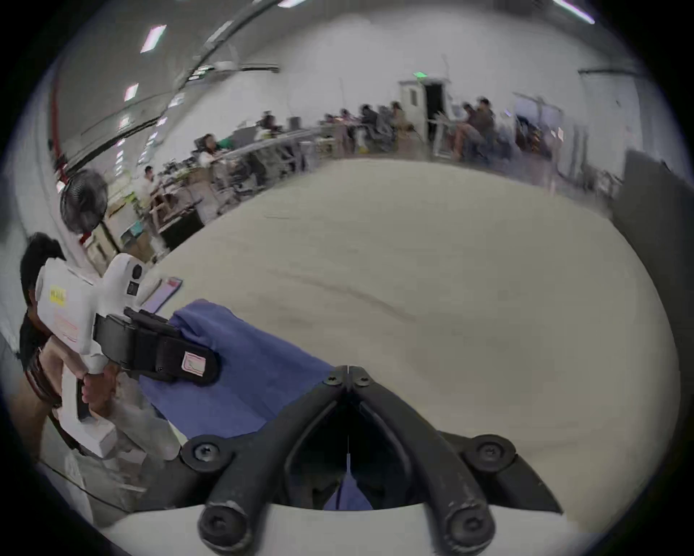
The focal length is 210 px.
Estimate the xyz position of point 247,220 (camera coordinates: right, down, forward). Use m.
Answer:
(-0.369, -0.215, 0.687)

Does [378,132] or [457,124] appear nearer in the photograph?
[457,124]

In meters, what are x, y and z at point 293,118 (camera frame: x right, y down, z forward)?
(-0.740, -2.197, 2.221)

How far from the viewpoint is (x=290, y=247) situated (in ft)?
1.603

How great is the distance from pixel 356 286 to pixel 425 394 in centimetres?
21.2

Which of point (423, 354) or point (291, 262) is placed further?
point (291, 262)

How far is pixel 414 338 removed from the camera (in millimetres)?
271

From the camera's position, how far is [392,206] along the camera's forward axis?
60.0 cm

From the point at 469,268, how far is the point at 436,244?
9.8cm

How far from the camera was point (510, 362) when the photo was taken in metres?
0.210

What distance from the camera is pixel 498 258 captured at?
0.369 metres

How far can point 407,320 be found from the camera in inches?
11.62

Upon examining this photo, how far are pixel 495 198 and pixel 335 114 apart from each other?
763.1cm

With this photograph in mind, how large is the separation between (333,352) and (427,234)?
13.76 inches

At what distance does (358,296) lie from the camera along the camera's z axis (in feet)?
1.131

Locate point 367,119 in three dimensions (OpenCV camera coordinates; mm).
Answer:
(438, -3367, 3527)

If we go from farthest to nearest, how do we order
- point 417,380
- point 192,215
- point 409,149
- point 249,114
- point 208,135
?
1. point 249,114
2. point 409,149
3. point 208,135
4. point 192,215
5. point 417,380

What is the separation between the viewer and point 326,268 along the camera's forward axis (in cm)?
41.1

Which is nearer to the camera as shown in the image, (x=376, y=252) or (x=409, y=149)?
(x=376, y=252)

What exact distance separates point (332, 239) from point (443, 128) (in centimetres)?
415.3

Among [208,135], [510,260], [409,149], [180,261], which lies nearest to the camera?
[510,260]

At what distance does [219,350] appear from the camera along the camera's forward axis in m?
0.247

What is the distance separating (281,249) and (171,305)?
0.325 metres
